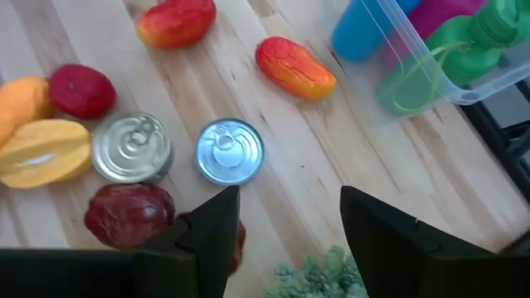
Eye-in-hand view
Question: If this photo were flipped horizontally, would the red fruit @ (81, 88) appear on the right or left side of the gripper?
Answer: right

Question: Suppose the image is cut in two down the middle and only the right piece is saved. Is the red fruit @ (81, 88) in the saved piece?
Answer: no

